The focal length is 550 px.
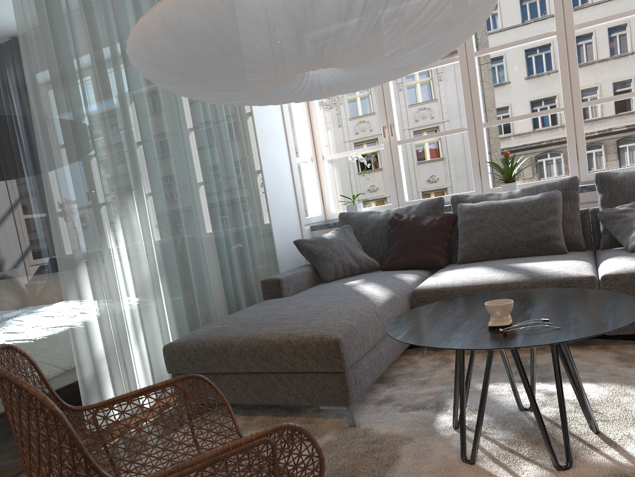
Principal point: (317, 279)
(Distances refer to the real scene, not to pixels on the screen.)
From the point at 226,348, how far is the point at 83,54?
1.57 metres

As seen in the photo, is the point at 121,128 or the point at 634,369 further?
the point at 121,128

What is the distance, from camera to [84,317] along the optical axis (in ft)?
8.28

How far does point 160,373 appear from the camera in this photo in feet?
9.61

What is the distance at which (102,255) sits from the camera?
2643 mm

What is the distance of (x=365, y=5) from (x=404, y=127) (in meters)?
61.9

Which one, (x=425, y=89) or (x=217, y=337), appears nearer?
(x=217, y=337)

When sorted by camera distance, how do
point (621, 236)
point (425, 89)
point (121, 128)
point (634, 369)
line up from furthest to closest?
point (425, 89)
point (621, 236)
point (121, 128)
point (634, 369)

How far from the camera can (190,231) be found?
3248mm

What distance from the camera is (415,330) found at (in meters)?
1.88

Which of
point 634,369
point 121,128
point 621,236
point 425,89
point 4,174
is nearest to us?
point 4,174

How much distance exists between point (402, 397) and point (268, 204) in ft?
6.64

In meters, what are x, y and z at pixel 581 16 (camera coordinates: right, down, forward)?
(24.13, -23.99, 50.03)

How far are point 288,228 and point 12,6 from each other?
2367 mm

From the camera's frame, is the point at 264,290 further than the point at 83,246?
Yes

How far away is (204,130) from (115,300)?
4.32ft

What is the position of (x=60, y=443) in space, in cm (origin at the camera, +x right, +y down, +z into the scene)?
(-51, 32, 109)

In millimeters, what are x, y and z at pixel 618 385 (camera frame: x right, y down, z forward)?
(1264, 443, 2303)

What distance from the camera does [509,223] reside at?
347 centimetres

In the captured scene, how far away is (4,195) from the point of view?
2.22 metres

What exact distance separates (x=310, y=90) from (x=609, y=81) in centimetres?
5691

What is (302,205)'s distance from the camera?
179 inches

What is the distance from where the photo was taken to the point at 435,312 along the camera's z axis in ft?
6.92
